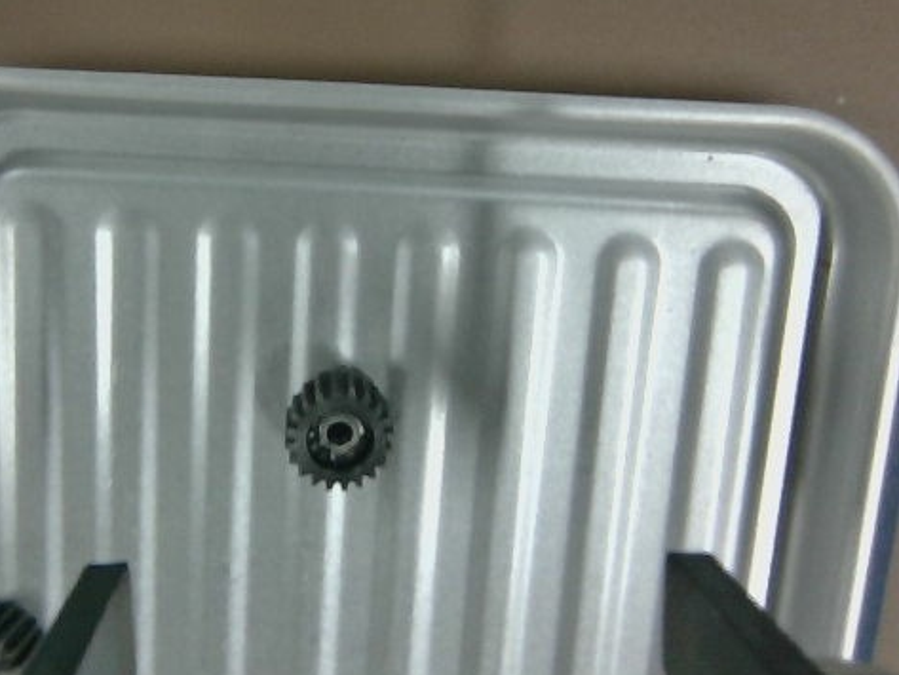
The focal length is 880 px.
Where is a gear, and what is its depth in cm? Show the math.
Position in the image: (337, 421)
Endpoints: (308, 381), (365, 475)
Apparent size = sqrt((365 - 308)^2 + (475 - 381)^2) = 110 px
Physical size: about 2.2 cm
Distance from the camera = focal length * physical size / apparent size = 880 * 2.2 / 110 = 17.6 cm
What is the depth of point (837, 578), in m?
0.182
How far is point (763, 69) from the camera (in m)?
0.172
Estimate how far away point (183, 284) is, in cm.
18.1
